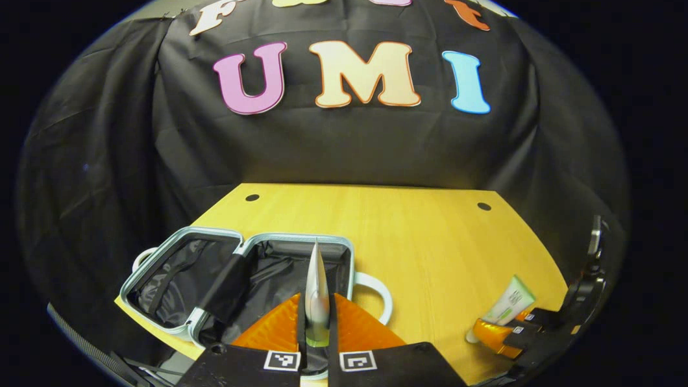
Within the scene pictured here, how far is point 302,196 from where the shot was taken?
71.5 centimetres

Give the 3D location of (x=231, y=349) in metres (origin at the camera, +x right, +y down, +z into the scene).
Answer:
(-0.043, 0.069, 0.050)

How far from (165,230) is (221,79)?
0.792 meters

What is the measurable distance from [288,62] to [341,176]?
1.651 feet

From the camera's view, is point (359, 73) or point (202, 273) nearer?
point (202, 273)

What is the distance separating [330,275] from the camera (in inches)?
14.51

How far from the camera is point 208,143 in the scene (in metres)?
0.723

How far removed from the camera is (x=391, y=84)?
568 mm

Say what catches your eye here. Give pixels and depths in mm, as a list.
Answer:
- wooden worktop (399, 230): 531 mm

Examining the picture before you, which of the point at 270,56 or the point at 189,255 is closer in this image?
the point at 189,255

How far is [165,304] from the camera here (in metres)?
0.234

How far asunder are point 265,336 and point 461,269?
0.453m

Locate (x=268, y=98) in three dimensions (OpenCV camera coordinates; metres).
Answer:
(-0.244, -0.374, 0.606)

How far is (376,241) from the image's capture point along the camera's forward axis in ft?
1.608

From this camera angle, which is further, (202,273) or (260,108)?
(260,108)

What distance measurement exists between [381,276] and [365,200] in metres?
0.338

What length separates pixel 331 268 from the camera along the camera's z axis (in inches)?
15.13

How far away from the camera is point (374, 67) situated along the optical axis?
0.543 m
